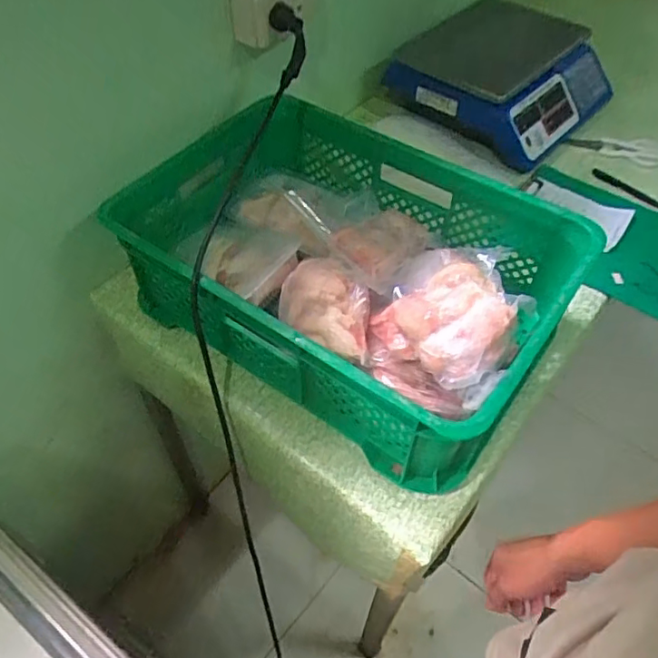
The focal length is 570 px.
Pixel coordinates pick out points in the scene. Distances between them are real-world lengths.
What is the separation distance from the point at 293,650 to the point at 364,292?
961 millimetres

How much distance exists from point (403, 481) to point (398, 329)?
0.560ft

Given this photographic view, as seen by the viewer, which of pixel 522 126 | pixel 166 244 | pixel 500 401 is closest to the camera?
pixel 500 401

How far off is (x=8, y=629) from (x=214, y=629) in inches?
30.99

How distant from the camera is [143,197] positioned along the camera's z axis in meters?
0.758

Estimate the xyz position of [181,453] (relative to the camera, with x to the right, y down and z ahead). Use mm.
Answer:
(-330, 277, 1262)

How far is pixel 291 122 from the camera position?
0.838 m

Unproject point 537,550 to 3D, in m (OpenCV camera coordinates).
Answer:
(0.222, 0.236, 0.606)

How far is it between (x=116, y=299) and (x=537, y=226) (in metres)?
0.576

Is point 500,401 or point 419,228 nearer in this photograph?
point 500,401

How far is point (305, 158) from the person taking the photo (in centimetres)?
88.3

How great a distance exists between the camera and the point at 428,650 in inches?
49.76

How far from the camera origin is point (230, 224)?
2.698 ft

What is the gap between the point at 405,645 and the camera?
1.267 m

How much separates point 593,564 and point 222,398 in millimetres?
450

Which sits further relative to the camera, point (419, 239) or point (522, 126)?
point (522, 126)

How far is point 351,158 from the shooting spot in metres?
0.833

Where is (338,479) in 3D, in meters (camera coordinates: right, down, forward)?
(0.011, 0.171, 0.645)

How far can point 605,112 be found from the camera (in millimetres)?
1168

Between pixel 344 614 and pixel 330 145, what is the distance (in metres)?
1.007

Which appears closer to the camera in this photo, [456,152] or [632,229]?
[632,229]

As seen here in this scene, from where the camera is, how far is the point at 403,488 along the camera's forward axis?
24.97 inches

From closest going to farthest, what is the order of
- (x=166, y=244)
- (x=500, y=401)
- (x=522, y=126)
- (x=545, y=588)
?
(x=500, y=401) → (x=545, y=588) → (x=166, y=244) → (x=522, y=126)
